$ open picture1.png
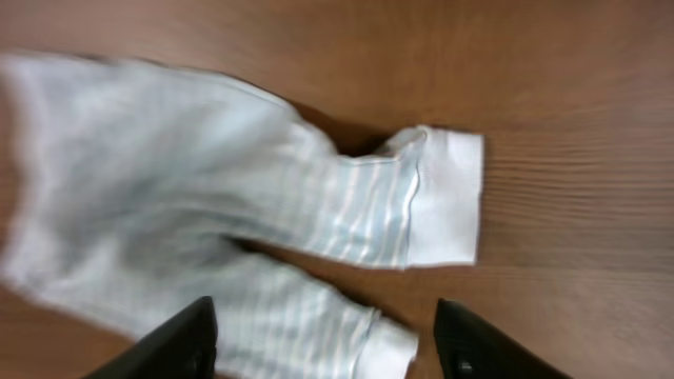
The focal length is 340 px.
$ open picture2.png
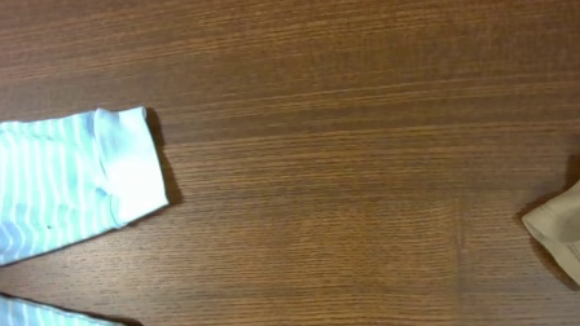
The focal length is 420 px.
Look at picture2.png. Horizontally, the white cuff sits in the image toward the left.
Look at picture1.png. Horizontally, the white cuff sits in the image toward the right.
